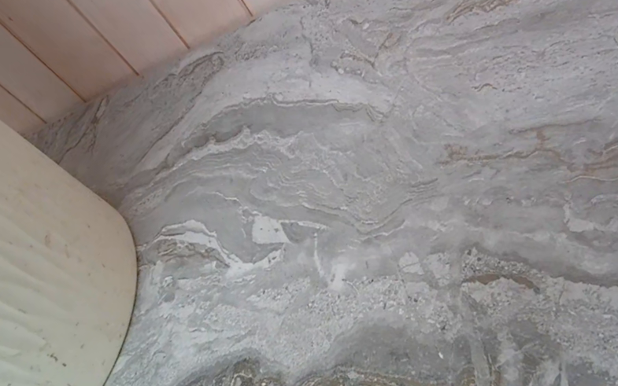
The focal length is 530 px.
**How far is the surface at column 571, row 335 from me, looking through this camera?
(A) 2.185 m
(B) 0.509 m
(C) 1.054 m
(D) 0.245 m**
(D)

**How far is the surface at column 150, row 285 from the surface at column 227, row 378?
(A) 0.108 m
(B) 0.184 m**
(A)

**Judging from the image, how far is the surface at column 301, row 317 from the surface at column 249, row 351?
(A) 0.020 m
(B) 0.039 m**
(B)

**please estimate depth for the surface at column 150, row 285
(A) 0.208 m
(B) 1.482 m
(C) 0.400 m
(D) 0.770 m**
(C)

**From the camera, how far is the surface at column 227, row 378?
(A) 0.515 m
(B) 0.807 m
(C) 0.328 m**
(C)

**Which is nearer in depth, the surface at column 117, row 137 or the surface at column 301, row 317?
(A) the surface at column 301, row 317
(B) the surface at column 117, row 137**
(A)

